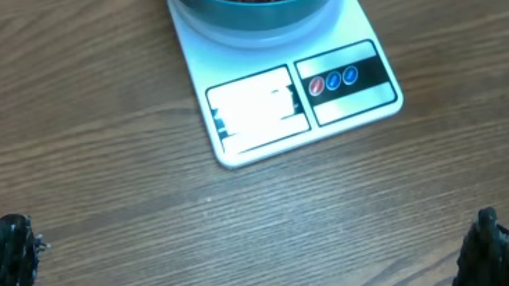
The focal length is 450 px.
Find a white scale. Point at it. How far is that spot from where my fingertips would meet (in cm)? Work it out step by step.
Where the fingertips would meet: at (251, 243), depth ≈ 9.5 cm
White scale: at (296, 82), depth ≈ 35.3 cm
Forward = object depth - fingertip depth = 35.3 - 9.5 = 25.8 cm
Right of the fingertips ≈ 3.2 cm
Down from the fingertips ≈ -3.4 cm
Distance = √(forward² + right² + down²) = √(25.8² + 3.2² + (-3.4)²) = 26.2 cm
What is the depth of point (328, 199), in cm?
33.4
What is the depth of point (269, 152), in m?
0.335
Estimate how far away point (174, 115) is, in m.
0.361
